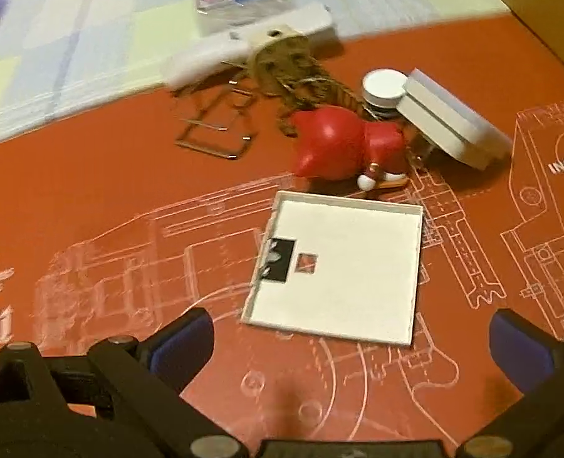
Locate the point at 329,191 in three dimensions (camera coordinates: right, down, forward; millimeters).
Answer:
(29, -23, 290)

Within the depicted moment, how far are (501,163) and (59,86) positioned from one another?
39.1cm

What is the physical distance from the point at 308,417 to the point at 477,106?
245 mm

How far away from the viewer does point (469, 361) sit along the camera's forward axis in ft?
0.715

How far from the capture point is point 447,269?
0.815 ft

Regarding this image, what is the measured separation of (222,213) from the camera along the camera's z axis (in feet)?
0.961

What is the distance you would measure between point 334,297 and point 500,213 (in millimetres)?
114

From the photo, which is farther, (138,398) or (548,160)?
(548,160)

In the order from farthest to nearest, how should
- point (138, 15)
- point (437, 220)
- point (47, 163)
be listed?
point (138, 15)
point (47, 163)
point (437, 220)

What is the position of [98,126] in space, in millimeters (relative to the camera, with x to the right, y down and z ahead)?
(-154, -81, 360)

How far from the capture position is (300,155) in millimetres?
269

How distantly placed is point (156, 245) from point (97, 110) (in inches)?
6.34

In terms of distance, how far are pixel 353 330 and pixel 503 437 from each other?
17.7 cm

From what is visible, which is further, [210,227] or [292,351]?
[210,227]

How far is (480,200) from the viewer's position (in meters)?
0.269

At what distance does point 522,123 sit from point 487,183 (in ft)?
0.218

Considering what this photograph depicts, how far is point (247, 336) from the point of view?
246mm

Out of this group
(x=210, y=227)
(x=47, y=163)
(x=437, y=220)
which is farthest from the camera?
(x=47, y=163)

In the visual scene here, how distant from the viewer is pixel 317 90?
311 mm

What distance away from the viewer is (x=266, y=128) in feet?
1.080

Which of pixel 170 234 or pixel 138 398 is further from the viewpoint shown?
pixel 170 234

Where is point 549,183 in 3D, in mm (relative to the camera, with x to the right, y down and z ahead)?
(172, -28, 267)

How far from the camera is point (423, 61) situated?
35.0 cm
